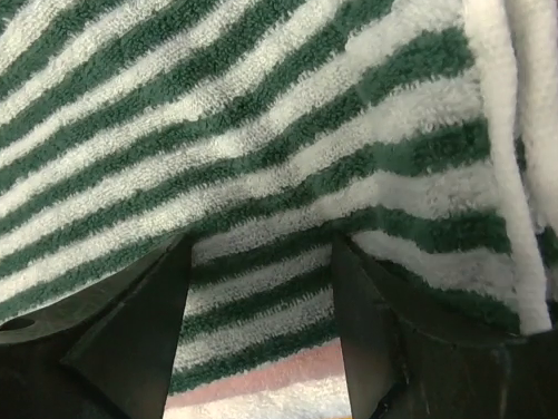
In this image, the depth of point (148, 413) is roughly 0.104 metres.
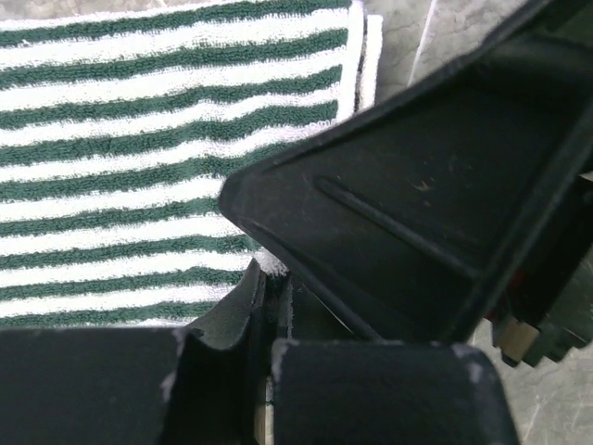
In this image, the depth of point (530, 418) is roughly 0.210 metres.
